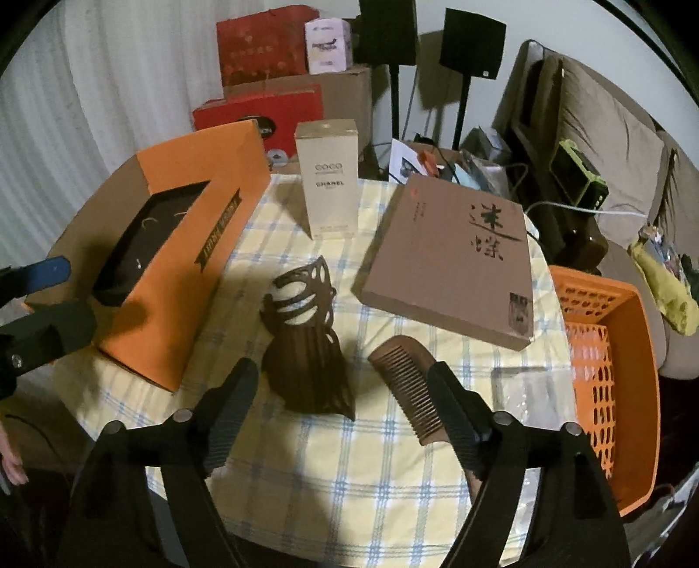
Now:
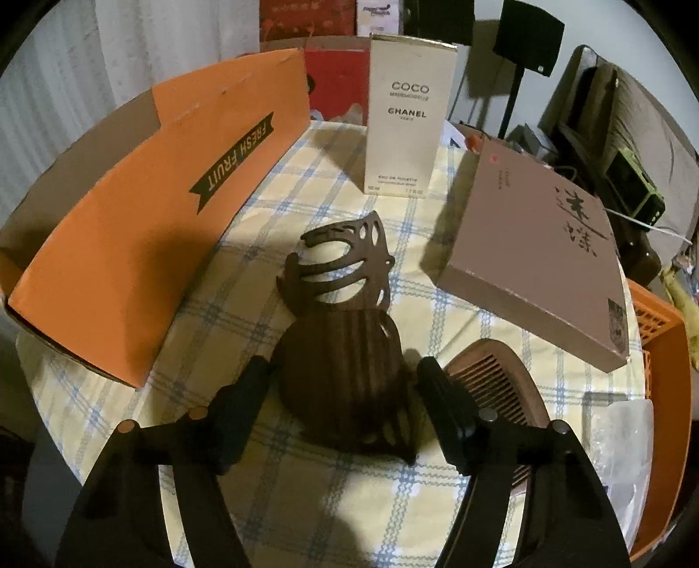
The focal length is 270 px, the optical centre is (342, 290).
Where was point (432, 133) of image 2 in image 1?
[351, 194]
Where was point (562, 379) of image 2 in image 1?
[468, 358]
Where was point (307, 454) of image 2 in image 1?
[285, 416]
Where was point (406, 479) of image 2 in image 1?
[347, 428]
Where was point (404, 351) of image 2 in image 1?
[342, 349]
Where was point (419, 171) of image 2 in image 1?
[347, 220]
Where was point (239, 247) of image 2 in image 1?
[230, 292]
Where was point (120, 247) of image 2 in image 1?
[160, 305]
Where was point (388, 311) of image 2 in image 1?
[331, 326]
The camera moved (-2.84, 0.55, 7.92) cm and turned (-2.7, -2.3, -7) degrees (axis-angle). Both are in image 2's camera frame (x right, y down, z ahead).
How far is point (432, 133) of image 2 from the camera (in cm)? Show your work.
Match in image 1: (351, 194)
Lens distortion: too large to triangulate
Depth by eye ≈ 14.2 cm
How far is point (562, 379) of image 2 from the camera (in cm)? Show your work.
Match in image 1: (468, 358)
Lens distortion: too large to triangulate
Depth by eye ≈ 11.3 cm
